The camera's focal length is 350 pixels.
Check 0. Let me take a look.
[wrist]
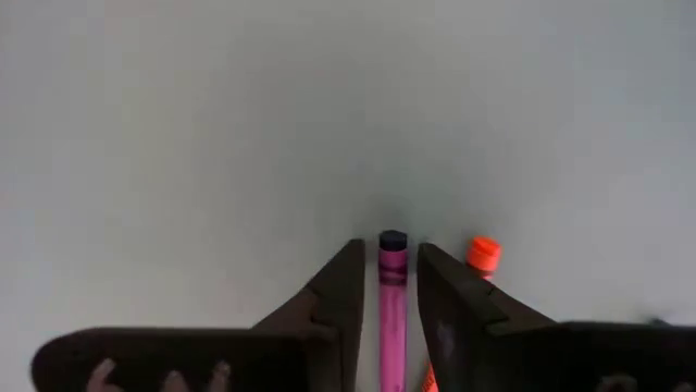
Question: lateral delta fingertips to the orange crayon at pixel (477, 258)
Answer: 2.4 cm right

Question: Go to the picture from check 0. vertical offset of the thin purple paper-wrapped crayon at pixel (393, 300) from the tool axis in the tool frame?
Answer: 0.7 cm down

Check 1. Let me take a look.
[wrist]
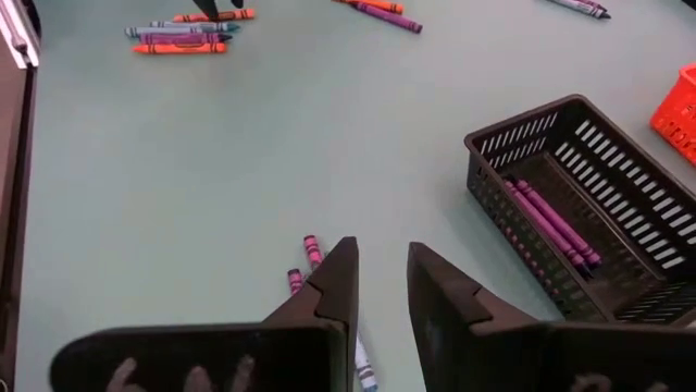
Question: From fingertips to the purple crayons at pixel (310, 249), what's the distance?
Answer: about 13.8 cm

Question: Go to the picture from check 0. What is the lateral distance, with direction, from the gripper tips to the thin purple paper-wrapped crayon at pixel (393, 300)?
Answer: 0.1 cm right

